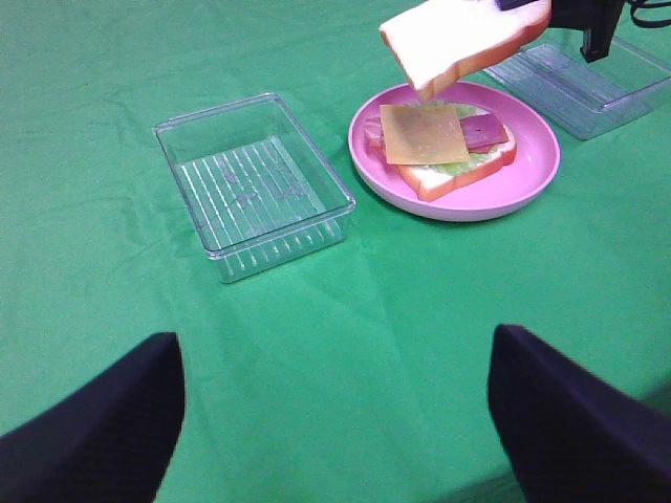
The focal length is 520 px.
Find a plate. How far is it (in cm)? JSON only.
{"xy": [509, 189], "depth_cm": 51.6}
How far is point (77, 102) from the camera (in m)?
0.629
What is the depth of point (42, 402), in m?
0.375
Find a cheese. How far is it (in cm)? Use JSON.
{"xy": [423, 135], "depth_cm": 52.7}
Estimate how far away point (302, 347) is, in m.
0.404
